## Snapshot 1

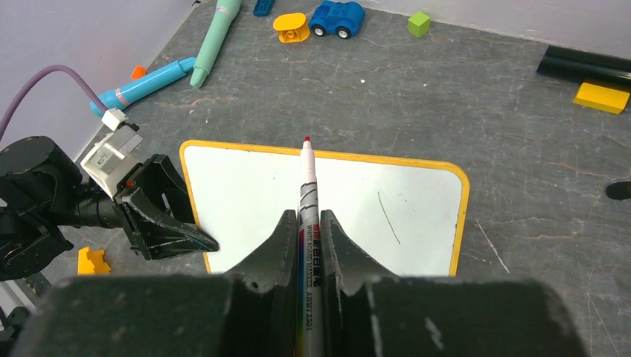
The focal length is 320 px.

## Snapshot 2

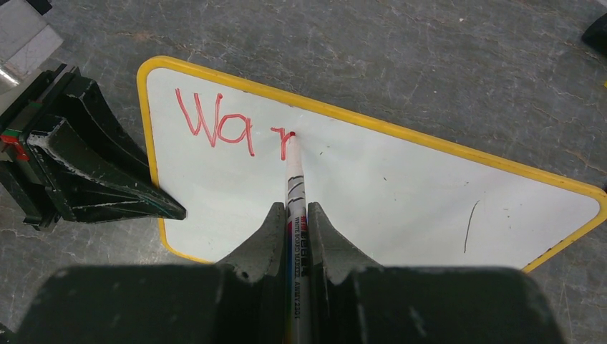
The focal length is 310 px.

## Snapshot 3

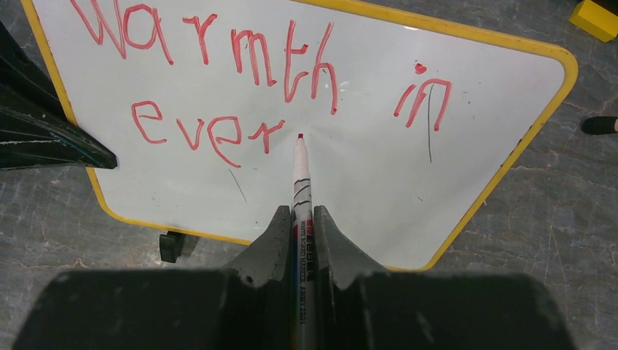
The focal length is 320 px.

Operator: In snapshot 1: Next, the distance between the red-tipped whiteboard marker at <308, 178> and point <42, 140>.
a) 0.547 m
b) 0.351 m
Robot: b)
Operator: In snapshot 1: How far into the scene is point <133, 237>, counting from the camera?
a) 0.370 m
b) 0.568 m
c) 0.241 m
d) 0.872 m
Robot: a)
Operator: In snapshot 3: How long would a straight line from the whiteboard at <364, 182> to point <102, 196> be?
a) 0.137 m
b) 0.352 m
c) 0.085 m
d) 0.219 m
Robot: d)
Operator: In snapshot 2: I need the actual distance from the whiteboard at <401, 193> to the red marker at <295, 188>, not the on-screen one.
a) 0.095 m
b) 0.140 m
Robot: a)
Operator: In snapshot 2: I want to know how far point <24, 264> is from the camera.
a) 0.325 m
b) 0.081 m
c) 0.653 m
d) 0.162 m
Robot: a)
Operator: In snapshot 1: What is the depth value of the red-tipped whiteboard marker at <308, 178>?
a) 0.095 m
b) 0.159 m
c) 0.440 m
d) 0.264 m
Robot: b)
